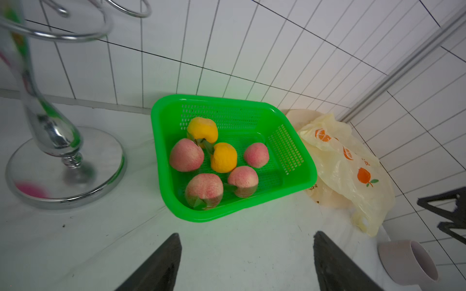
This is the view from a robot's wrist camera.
<question>Would making a life-size cutout of the reddish peach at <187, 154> as large as the green basket at <250, 122> really is require scaling it up?</question>
<answer>yes</answer>
<question>If a sorter got both items wrong, which would it have put in the 'large' bin: the green basket at <250, 122> or the reddish peach?</question>
<answer>the reddish peach</answer>
